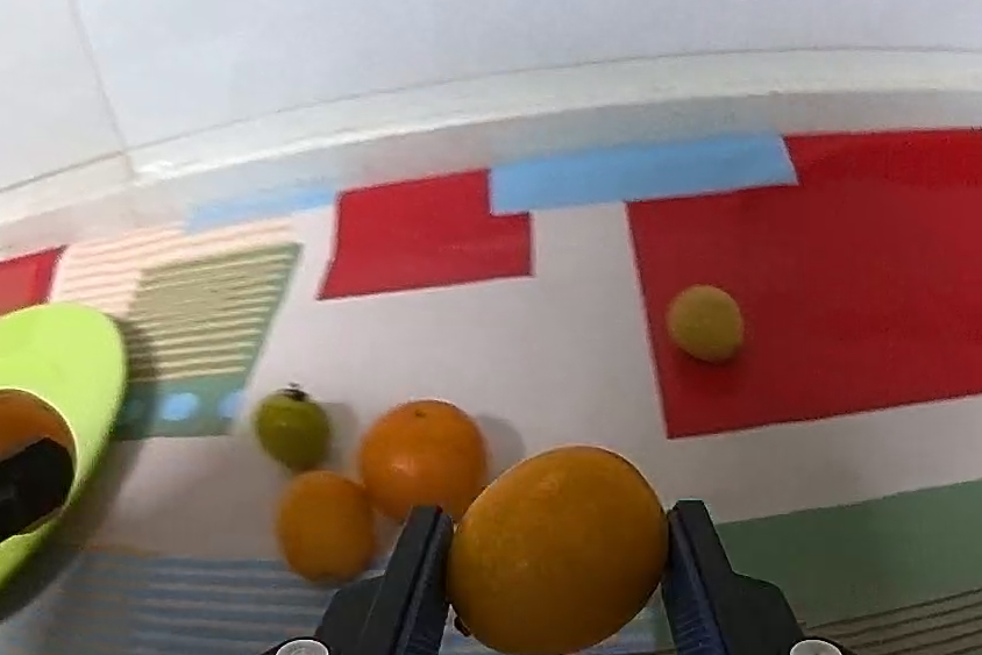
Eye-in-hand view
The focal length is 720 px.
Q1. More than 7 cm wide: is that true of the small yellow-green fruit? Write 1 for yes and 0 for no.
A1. 0

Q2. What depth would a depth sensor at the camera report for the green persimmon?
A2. 24.3 cm

